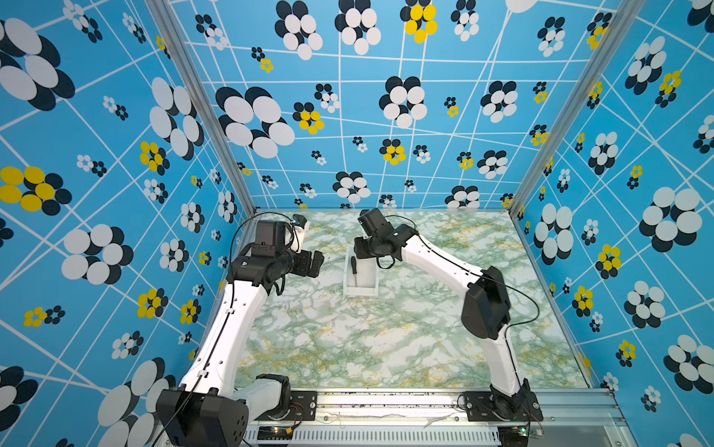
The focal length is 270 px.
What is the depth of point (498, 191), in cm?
118.7
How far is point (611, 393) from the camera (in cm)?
77.0
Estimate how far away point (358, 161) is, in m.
1.08
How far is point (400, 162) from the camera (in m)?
1.09
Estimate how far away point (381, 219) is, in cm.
71.5
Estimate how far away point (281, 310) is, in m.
0.94
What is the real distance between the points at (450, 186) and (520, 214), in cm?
34.3
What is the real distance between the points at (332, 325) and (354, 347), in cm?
10.0
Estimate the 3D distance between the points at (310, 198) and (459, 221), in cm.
66.4
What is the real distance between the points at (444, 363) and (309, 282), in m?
0.52
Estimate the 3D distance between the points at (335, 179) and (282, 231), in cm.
59.8
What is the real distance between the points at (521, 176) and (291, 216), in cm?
98.3
